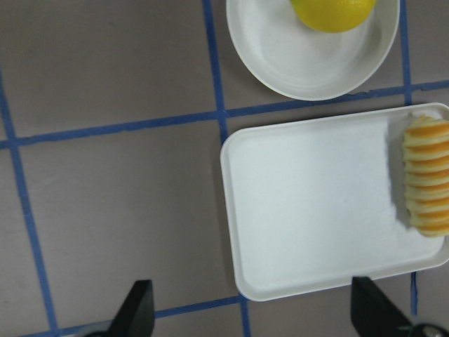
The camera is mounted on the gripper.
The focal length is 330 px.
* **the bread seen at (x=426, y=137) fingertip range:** 33.1 cm.
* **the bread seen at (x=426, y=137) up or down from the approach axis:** Up.
